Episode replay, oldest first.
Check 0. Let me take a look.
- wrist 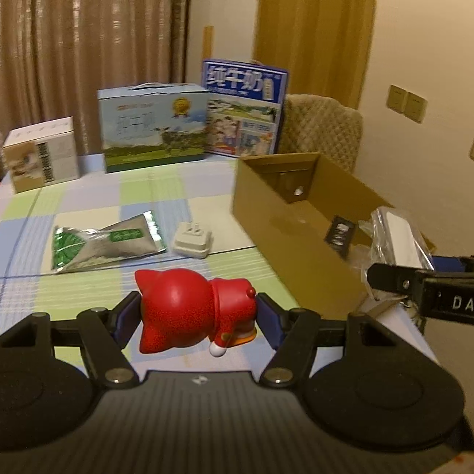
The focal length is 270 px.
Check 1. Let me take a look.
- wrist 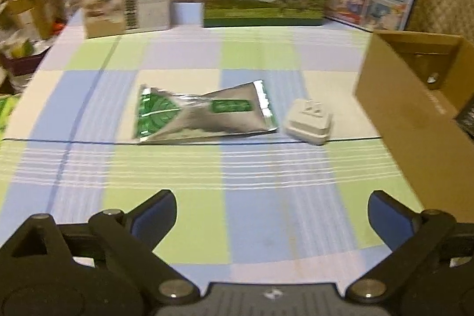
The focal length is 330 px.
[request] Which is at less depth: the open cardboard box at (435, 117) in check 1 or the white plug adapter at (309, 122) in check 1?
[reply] Looks like the open cardboard box.
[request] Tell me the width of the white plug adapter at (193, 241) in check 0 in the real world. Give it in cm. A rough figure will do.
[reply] roughly 7 centimeters
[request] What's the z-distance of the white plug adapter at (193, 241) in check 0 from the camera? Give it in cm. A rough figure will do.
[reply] It's about 46 centimeters away.
